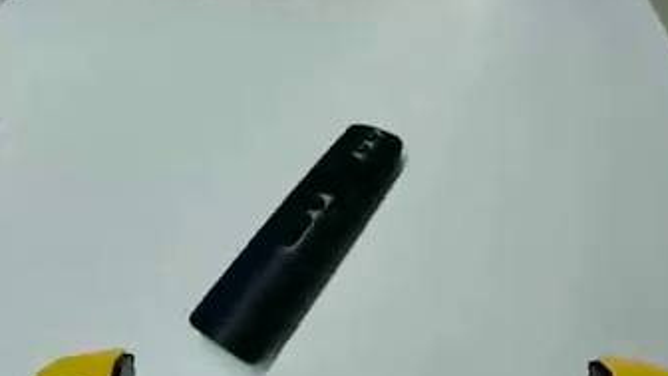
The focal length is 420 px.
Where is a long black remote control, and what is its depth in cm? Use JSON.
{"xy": [269, 287], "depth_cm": 18.1}
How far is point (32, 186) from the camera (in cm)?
24.1
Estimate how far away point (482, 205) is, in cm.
23.2
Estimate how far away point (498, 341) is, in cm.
17.5
